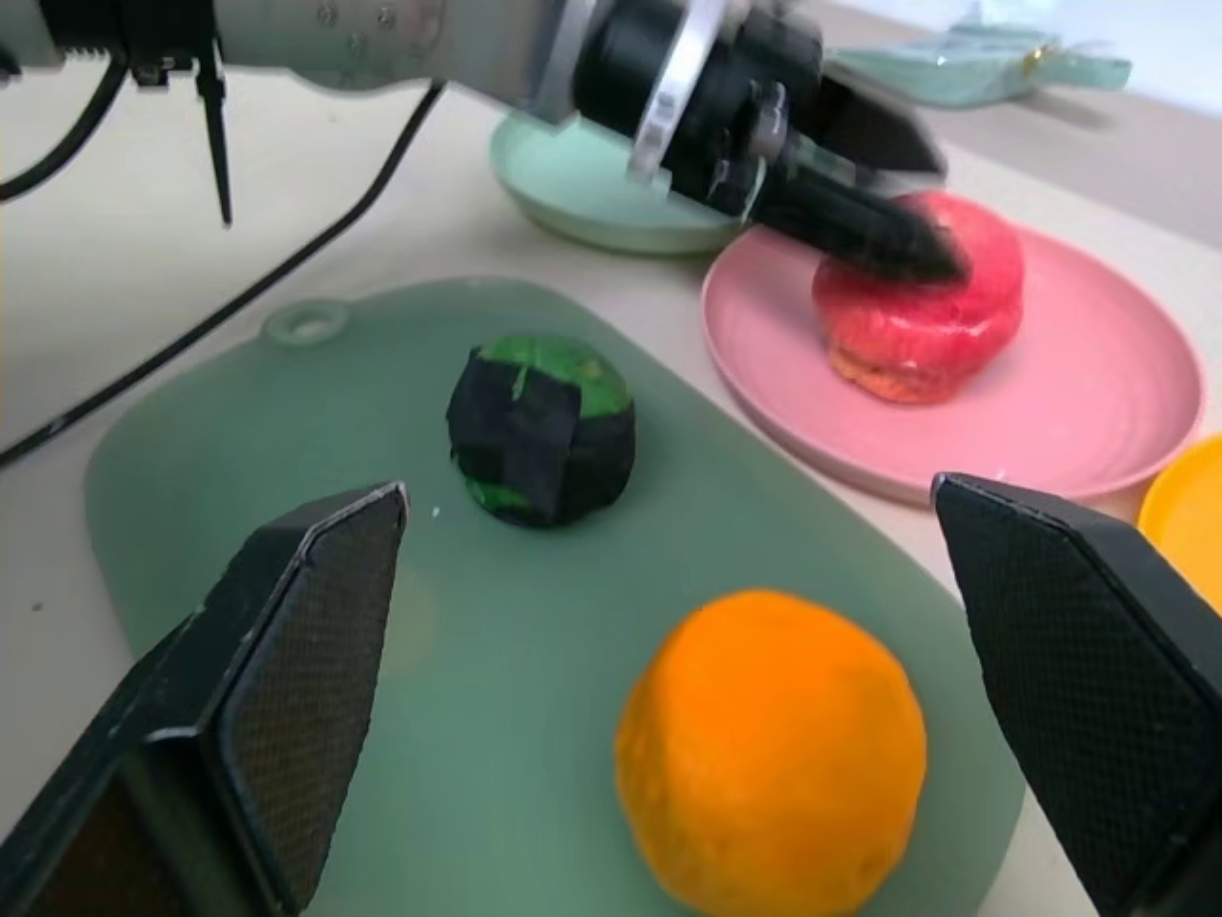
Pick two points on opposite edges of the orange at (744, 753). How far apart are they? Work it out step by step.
Physical size ~ 6.4 cm
Edges: (617, 753), (925, 753)
Size in the image = 925 - 617 = 308 px
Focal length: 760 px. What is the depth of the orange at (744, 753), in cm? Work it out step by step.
Depth = focal length * physical size / size in the image = 760 * 6.4 / 308 = 15.8 cm
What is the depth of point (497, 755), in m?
0.199
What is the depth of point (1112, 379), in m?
0.299
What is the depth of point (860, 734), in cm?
14.8
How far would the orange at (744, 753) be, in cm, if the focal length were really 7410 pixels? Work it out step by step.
Depth = focal length * physical size / size in the image = 7410 * 6.4 / 308 = 154.0 cm
